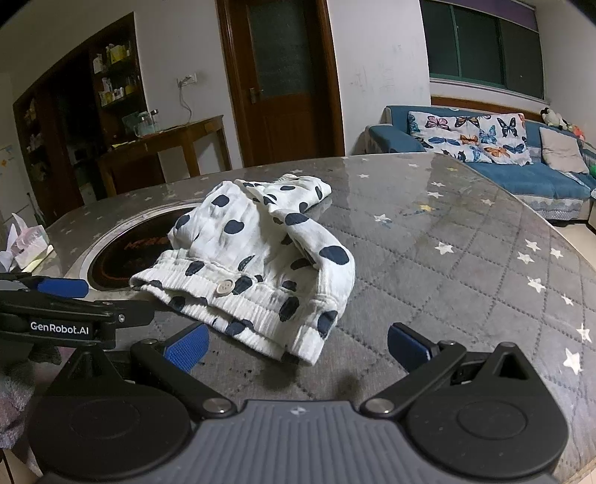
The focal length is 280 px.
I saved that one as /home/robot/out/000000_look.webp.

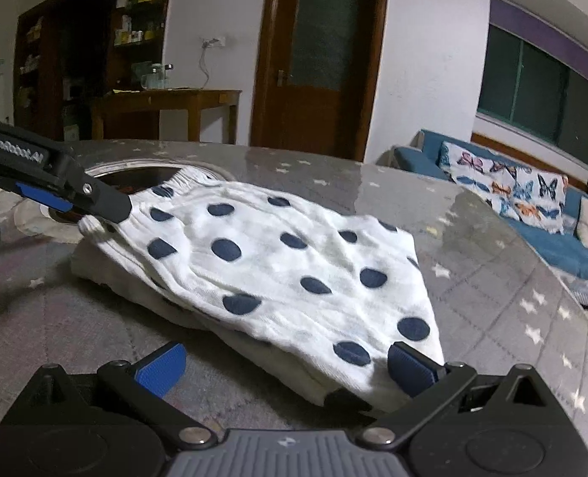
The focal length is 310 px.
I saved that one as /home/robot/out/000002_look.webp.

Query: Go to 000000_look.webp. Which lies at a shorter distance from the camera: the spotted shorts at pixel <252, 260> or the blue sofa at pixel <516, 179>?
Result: That would be the spotted shorts.
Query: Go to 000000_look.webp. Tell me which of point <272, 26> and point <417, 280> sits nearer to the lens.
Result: The closer one is point <417, 280>.
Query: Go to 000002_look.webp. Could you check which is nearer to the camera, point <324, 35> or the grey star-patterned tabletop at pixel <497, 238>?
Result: The grey star-patterned tabletop at pixel <497, 238>.
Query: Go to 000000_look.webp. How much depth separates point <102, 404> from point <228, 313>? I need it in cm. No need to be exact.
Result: Something like 17 centimeters.
